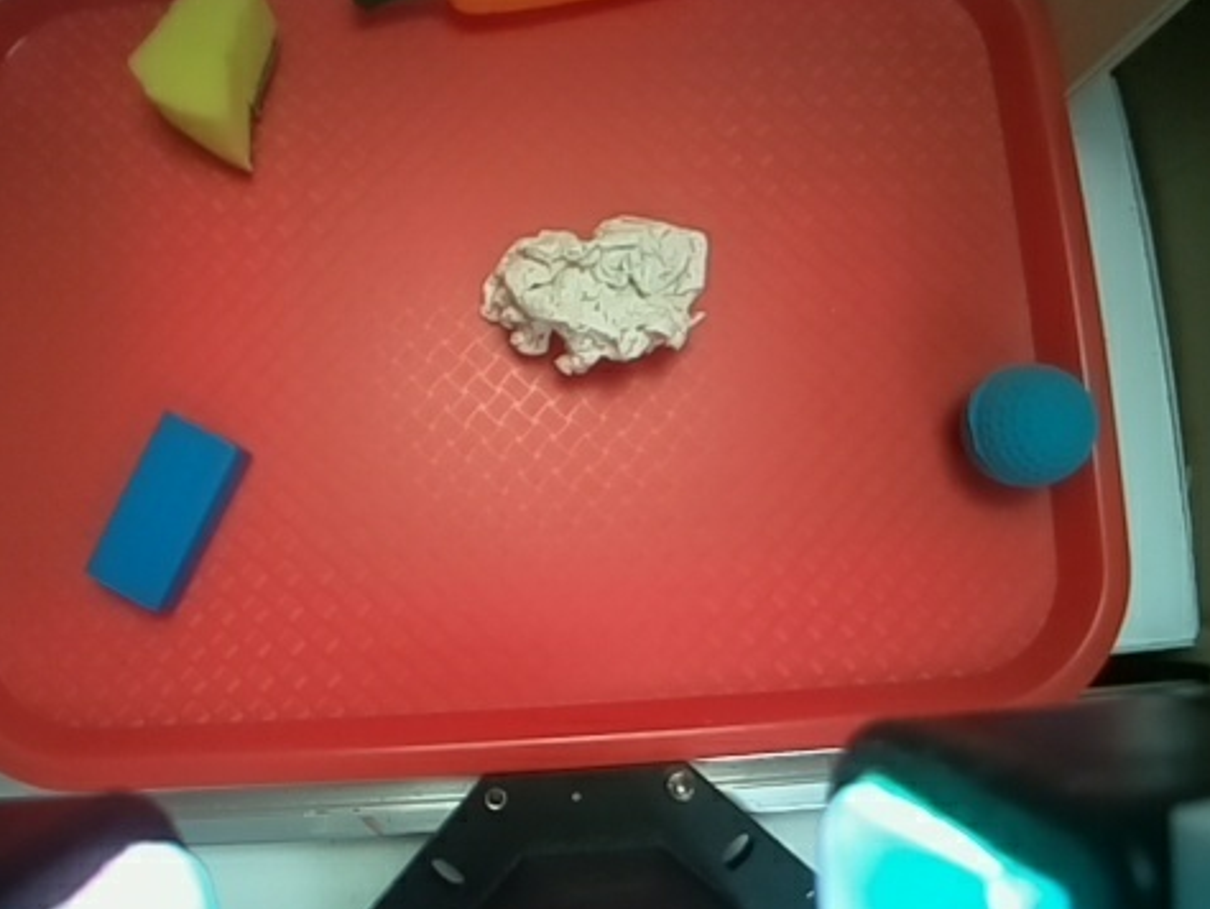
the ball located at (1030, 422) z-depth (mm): 255
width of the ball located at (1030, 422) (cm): 4
